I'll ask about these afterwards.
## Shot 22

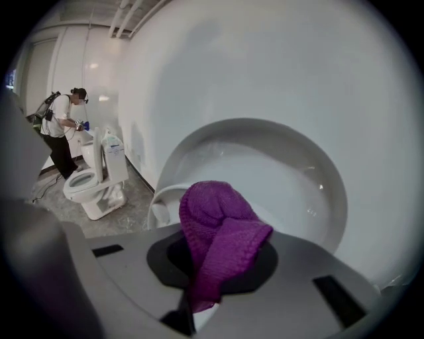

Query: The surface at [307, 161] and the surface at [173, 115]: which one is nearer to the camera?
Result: The surface at [307, 161].
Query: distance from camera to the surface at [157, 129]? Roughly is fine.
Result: 0.79 meters.
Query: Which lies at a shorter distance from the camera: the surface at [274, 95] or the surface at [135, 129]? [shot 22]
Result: The surface at [274, 95].
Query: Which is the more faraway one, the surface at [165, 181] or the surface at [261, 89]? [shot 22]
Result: The surface at [261, 89].
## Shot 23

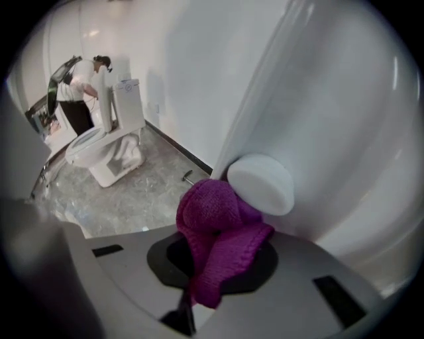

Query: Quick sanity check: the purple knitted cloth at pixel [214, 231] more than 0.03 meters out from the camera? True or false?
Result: True.
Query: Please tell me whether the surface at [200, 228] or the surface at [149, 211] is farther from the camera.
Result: The surface at [149, 211].
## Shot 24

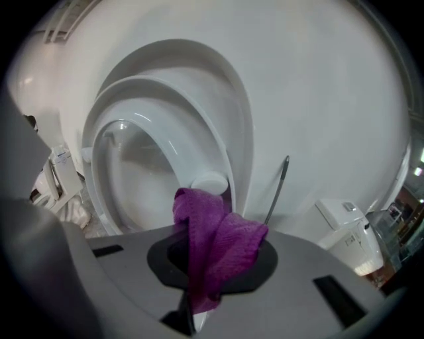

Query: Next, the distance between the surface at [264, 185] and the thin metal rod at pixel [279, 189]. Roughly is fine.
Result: 0.09 meters.
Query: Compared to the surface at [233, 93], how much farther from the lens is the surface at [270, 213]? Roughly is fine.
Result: 0.42 meters.
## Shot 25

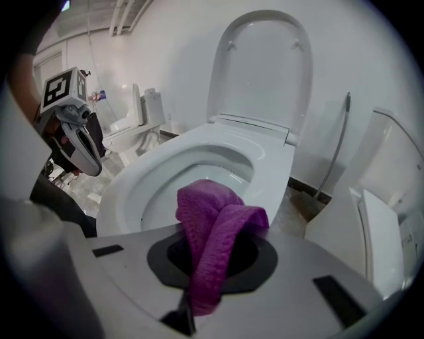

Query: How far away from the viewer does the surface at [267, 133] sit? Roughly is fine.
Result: 0.33 meters.
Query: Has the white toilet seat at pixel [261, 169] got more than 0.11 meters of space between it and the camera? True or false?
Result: True.
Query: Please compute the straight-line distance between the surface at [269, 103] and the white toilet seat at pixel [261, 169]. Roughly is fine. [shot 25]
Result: 0.28 meters.
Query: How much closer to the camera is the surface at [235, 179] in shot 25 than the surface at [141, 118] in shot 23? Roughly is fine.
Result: 0.16 meters.
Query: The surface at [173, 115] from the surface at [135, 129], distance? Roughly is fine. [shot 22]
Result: 0.90 meters.
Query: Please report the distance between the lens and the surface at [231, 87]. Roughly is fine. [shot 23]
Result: 0.39 meters.
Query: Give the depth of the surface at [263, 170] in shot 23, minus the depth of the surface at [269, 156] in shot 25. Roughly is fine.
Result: -0.19 meters.
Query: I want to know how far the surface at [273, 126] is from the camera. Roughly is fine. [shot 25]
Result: 0.33 meters.
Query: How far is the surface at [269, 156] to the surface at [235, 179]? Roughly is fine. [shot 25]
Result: 0.19 meters.
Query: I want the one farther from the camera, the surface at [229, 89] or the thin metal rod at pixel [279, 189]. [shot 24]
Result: The thin metal rod at pixel [279, 189].
